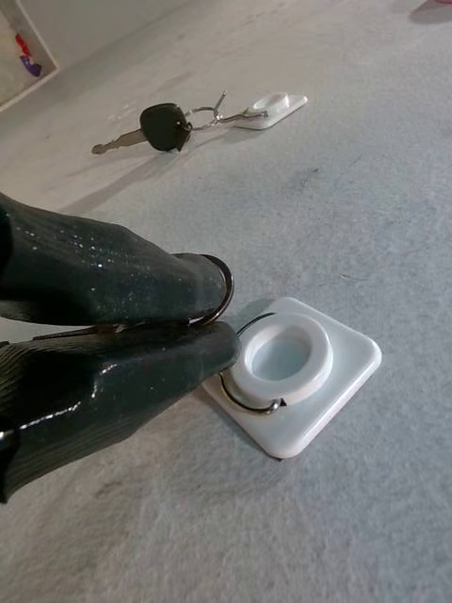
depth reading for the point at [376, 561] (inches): 3
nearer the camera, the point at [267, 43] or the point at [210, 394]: point at [210, 394]
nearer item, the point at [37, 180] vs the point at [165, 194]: point at [165, 194]
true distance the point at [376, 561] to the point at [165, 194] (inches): 8
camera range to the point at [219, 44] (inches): 21
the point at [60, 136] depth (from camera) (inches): 19
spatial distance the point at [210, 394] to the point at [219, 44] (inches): 23
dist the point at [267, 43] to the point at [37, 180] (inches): 12
